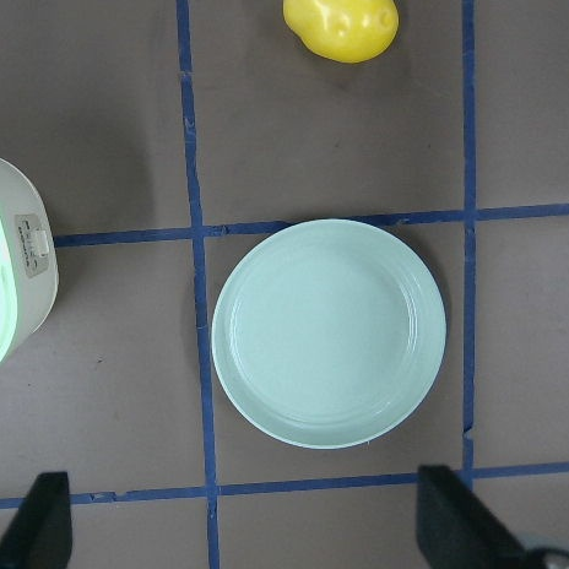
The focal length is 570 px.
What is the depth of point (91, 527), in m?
0.532
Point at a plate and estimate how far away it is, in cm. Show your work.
Location: (330, 330)
Edge pixels: (211, 334), (446, 334)
Apparent size = 446 − 211 = 235 px
True size ≈ 20.5 cm
Depth = focal length × true size ÷ apparent size = 570 × 20.5 ÷ 235 = 49.7 cm
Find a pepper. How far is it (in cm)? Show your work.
Location: (341, 15)
Edge pixels: (286, 22), (399, 22)
Apparent size = 399 − 286 = 113 px
True size ≈ 8.7 cm
Depth = focal length × true size ÷ apparent size = 570 × 8.7 ÷ 113 = 43.9 cm
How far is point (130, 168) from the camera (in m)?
0.490
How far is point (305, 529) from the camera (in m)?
0.534
